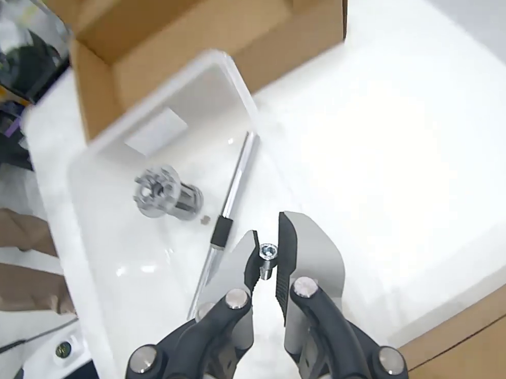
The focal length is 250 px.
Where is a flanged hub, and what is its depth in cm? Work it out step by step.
Pixel: (161, 196)
Endpoints: (135, 189), (202, 195)
Size in pixels = √((202 - 135)² + (195 - 189)²) = 67 px
Actual size ≈ 7.2 cm
Depth = focal length × actual size / size in pixels = 250 × 7.2 / 67 = 26.9 cm
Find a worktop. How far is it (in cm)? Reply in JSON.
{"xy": [419, 129], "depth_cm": 24.4}
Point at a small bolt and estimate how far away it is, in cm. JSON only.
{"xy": [267, 256], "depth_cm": 12.2}
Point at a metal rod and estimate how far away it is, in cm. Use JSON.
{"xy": [235, 191], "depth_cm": 28.0}
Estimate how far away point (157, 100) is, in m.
0.228
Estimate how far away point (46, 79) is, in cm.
43.4
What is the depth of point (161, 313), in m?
0.292
